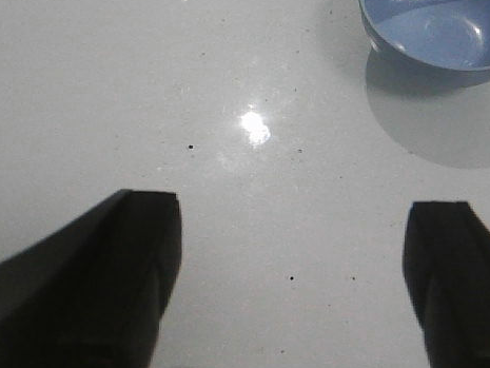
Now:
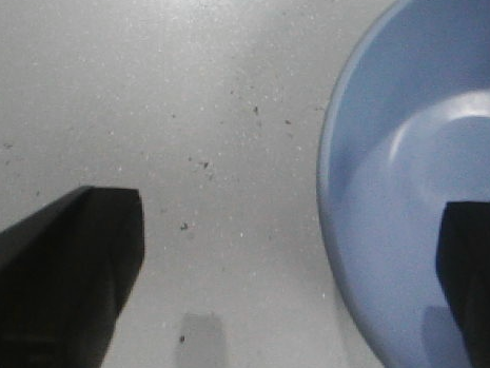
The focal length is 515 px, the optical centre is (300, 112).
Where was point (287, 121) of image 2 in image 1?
[345, 19]
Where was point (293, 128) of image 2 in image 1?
[348, 21]
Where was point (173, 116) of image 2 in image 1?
[292, 15]
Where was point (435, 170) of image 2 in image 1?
[417, 38]
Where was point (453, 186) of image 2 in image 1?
[425, 44]
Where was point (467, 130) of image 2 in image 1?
[433, 24]
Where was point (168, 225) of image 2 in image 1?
[289, 53]
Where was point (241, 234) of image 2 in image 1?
[323, 58]
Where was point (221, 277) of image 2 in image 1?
[313, 73]
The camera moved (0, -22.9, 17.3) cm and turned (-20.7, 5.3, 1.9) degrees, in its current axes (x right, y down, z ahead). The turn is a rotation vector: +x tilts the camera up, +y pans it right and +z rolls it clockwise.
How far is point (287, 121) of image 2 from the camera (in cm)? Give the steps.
In image 1: (345, 19)
Lens distortion: small
Without the rotation = (345, 19) rotated by (20.7, -5.3, -1.9) degrees = (293, -197)
Shift in y = -197 - 121 = -318 px
Pixels from centre = -197 - 112 = -309 px
Depth = (focal length * move down - pixels from centre * move ahead) / shift = (515 * (-22.9) - (-309) * 17.3) / (-318) = (-11793.5 - (-5345.7)) / (-318) = -6447.8 / (-318) = 20.3 cm
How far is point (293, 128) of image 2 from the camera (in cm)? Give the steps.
In image 1: (348, 21)
Lens distortion: small
Without the rotation = (348, 21) rotated by (20.7, -5.3, -1.9) degrees = (296, -194)
Shift in y = -194 - 128 = -322 px
Pixels from centre = -194 - 112 = -306 px
Depth = (focal length * move down - pixels from centre * move ahead) / shift = (515 * (-22.9) - (-306) * 17.3) / (-322) = (-11793.5 - (-5293.8)) / (-322) = -6499.7 / (-322) = 20.2 cm
